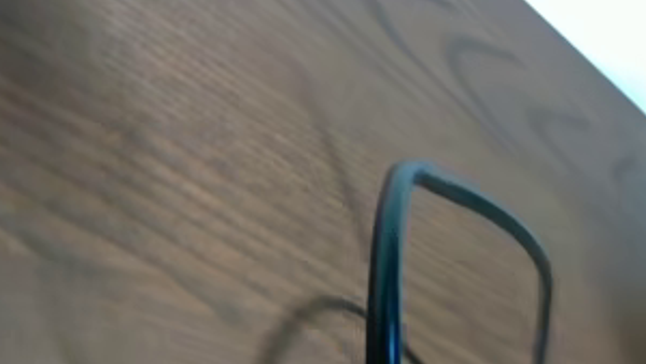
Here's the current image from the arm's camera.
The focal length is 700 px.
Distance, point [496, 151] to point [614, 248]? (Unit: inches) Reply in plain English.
Point [496, 151] and point [614, 248] sit about 7.1 in from each other.
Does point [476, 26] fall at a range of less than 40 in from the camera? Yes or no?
Yes
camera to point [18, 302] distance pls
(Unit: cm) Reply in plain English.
The distance from the camera to point [18, 302] is 29.6 cm.
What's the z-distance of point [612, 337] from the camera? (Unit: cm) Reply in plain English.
From where the picture was taken, point [612, 337] is about 58.3 cm away.
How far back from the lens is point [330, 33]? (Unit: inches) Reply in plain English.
The estimated depth of point [330, 33] from the camera is 17.6 in.
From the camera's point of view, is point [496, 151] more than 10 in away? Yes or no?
Yes
